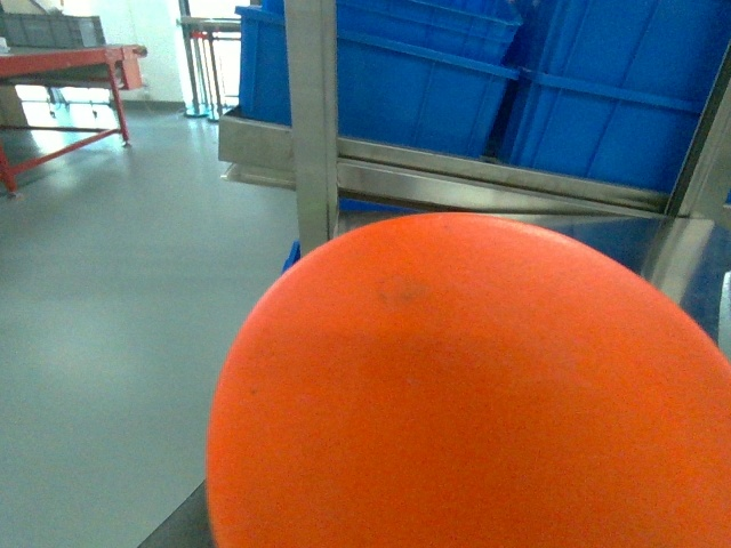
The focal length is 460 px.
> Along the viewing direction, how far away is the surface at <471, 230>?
approx. 83 mm
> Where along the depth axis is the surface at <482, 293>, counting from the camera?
approx. 72 mm
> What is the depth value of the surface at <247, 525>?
approx. 60 mm
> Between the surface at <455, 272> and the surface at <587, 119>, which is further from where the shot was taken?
the surface at <587, 119>
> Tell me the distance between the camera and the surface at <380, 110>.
approx. 803 mm
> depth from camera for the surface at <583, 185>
approx. 775 mm
